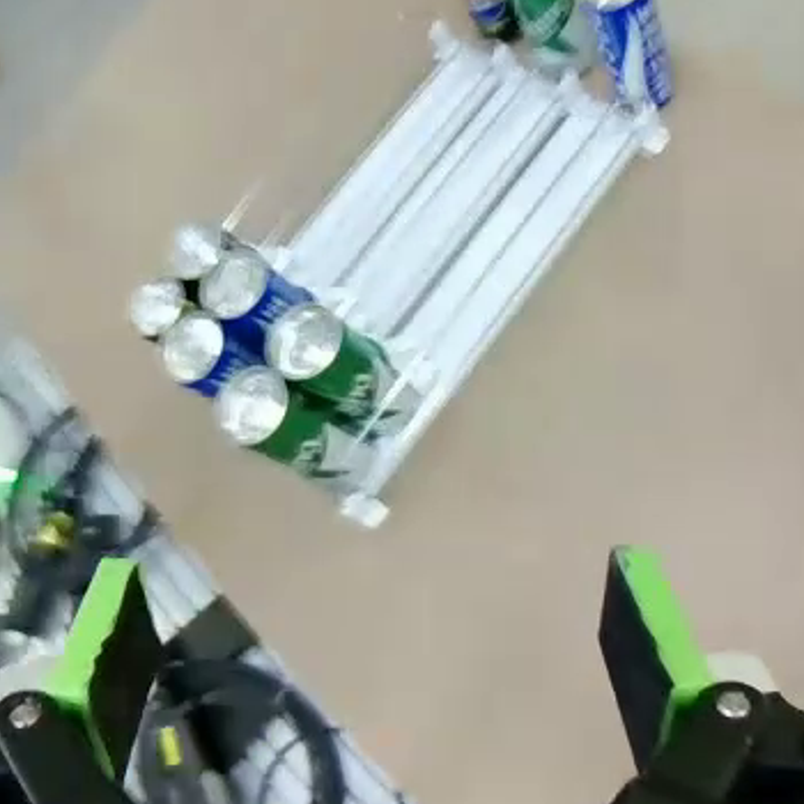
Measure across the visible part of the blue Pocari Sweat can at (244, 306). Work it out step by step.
Real size ≈ 4.8 cm
Opposite edges: (228, 326), (273, 271)
Size in the image = √((273 − 228)² + (326 − 271)²) = 71 px
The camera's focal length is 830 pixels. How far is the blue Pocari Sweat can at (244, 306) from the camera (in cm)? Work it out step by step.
Depth = focal length × real size ÷ size in the image = 830 × 4.8 ÷ 71 = 56.1 cm
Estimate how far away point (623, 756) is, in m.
0.466
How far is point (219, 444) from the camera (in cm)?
69.4
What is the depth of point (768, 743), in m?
0.089
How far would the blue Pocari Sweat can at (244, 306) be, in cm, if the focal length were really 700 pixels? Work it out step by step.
Depth = focal length × real size ÷ size in the image = 700 × 4.8 ÷ 71 = 47.3 cm
